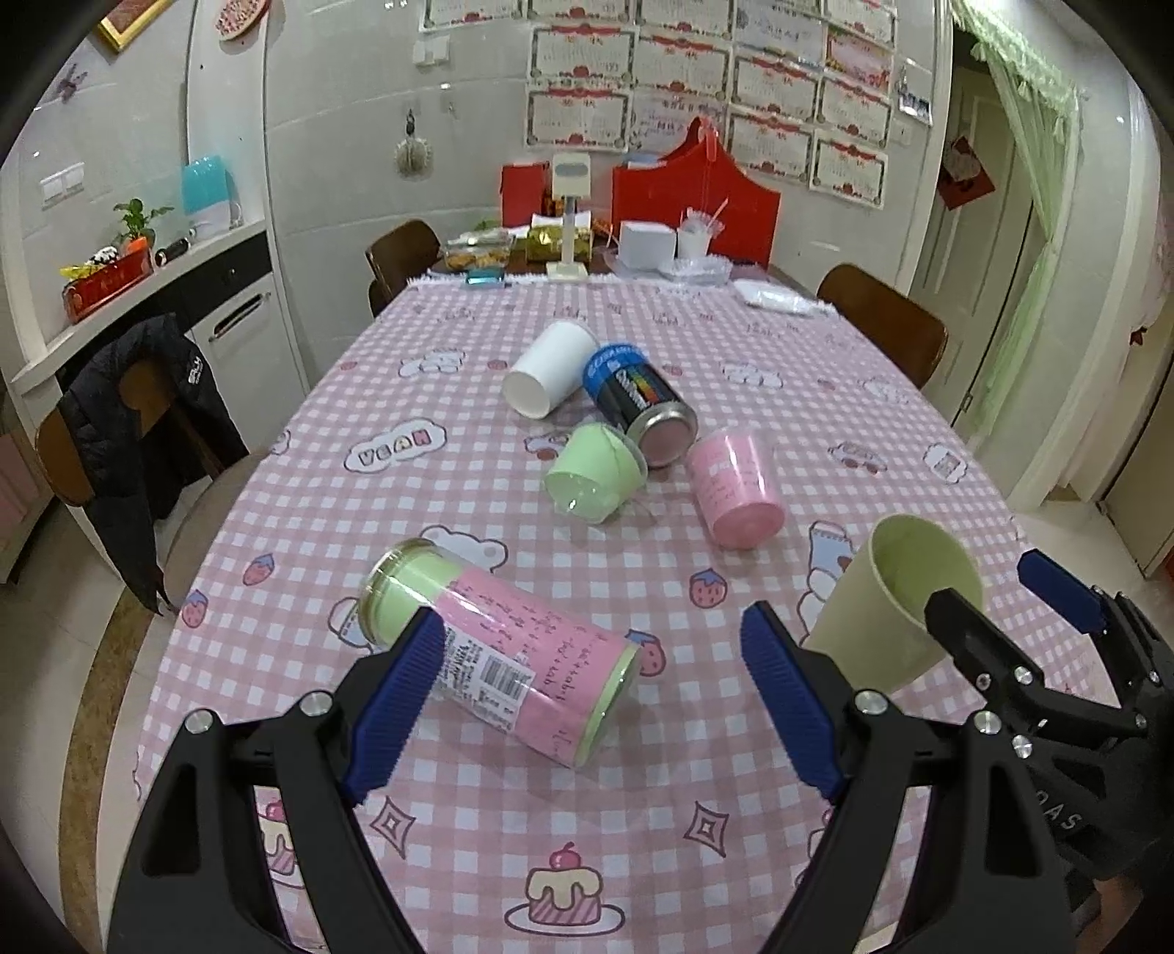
Query: If the aim is to nudge the white paper cup seen at (551, 368) so it ends up nearer the pink cup seen at (734, 489), should the gripper contact the white paper cup seen at (551, 368) on its left or right side from the camera's perspective?
Result: left
Query: Which way, rightward or leftward in the camera's view, must the pink cup seen at (734, 489) be slid to knock into the white paper cup seen at (551, 368)?
Result: leftward
Query: A laser rangefinder at the camera fires one pulse that strikes both the pink-and-green canister and the pink cup seen at (734, 489). Does the reflection off the pink-and-green canister come back earlier?
Result: yes
